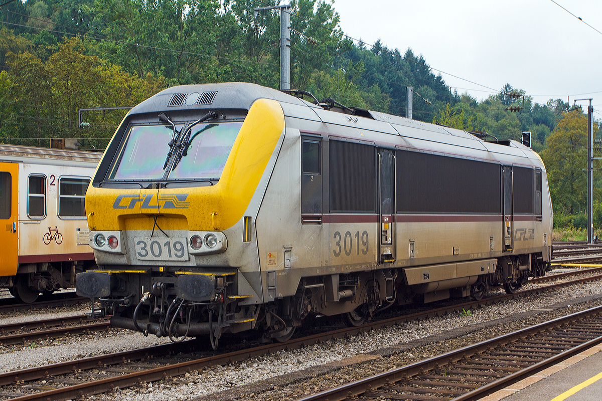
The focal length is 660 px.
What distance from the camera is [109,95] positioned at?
104 ft

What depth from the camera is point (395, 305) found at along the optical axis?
13609 millimetres

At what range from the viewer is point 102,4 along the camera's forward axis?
53.8 m

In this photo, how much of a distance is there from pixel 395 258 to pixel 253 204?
368 centimetres

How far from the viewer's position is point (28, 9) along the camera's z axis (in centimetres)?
7225

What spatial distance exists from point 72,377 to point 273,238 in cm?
292

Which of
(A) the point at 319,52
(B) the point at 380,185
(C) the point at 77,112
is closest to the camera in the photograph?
(B) the point at 380,185

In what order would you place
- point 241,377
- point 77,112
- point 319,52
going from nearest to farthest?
point 241,377
point 77,112
point 319,52

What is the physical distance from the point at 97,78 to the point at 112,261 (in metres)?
24.0

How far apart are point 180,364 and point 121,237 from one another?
1.82 m

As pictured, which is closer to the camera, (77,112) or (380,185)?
(380,185)

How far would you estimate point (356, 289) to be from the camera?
34.8 feet

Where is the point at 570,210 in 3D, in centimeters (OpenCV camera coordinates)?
(2437, 89, 6016)

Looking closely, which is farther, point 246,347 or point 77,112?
point 77,112

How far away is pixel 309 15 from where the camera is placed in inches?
2362

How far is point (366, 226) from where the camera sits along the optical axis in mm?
10352

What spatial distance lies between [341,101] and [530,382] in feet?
192

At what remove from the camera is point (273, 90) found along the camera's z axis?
9.28 m

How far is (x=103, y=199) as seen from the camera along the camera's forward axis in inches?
341

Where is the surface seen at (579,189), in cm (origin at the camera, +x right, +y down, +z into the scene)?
(2416, -98, 5769)

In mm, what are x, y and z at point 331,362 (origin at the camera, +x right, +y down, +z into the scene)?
(409, 2187, 8953)

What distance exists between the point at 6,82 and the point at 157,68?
1844cm

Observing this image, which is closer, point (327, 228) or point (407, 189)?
point (327, 228)
